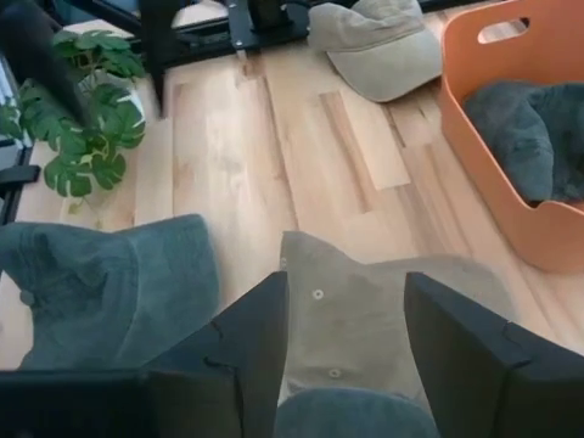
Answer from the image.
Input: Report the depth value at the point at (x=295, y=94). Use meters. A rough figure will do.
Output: 0.54
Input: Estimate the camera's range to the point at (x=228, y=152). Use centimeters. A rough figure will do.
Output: 50
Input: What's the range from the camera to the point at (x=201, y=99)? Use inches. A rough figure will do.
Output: 22
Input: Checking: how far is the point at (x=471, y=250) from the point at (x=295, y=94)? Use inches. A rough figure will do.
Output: 12
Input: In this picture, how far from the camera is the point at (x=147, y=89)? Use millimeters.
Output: 594
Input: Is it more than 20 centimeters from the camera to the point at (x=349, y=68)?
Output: yep
